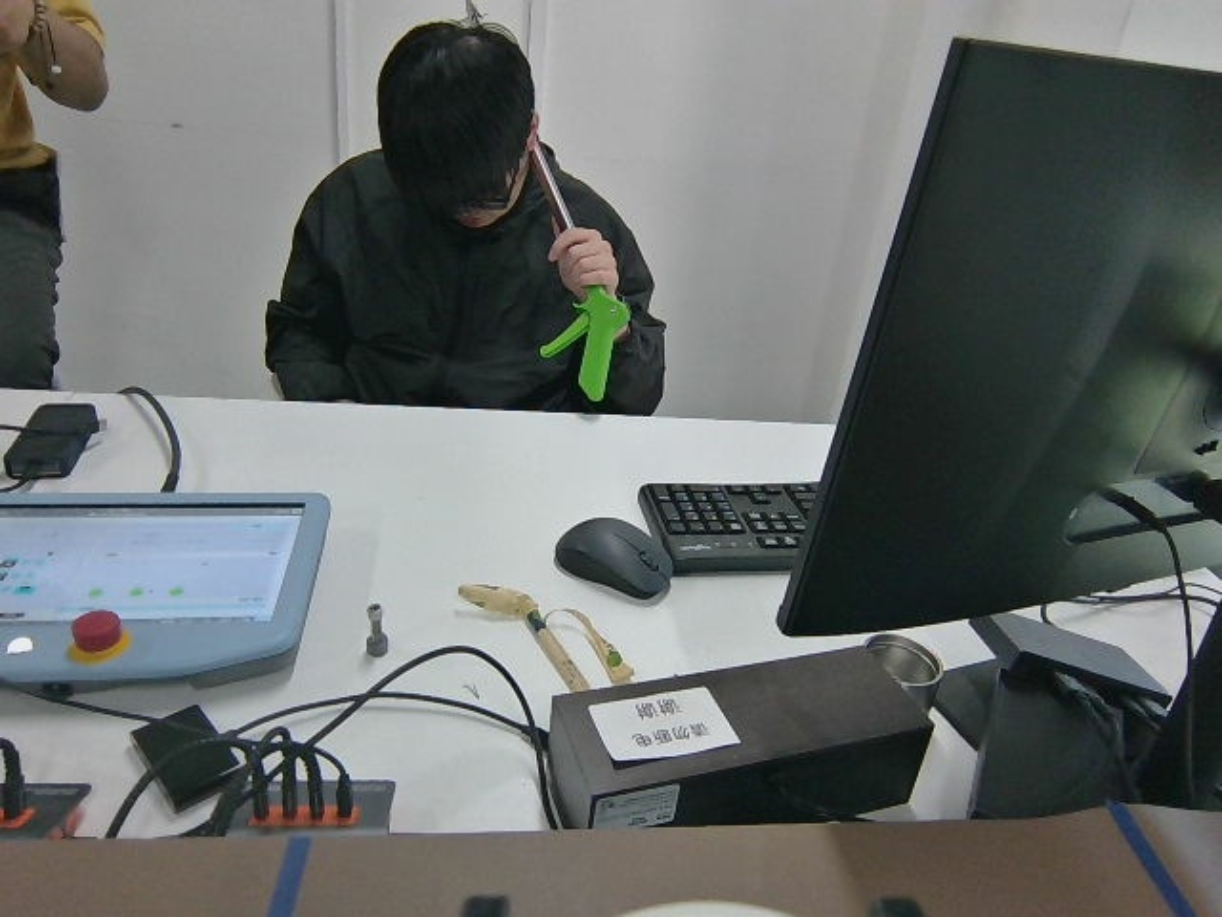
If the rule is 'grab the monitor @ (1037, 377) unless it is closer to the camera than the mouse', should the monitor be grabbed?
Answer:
No
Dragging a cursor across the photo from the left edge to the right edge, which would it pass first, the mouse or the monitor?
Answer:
The mouse
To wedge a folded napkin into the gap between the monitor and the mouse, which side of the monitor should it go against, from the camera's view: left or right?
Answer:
Left
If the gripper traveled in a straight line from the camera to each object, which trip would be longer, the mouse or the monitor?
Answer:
The mouse
